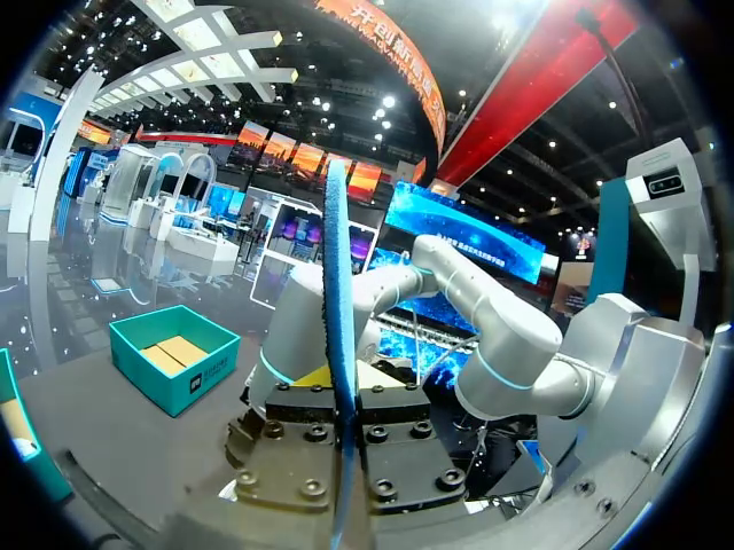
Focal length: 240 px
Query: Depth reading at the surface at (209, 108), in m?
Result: 5.30 meters
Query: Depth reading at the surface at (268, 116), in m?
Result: 5.95 meters
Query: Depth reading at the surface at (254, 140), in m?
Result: 6.13 meters
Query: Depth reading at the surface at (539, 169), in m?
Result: 4.37 meters
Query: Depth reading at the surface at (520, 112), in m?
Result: 2.63 meters
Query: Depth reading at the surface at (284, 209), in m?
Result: 6.27 meters
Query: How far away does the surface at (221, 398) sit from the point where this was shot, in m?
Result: 0.58 meters
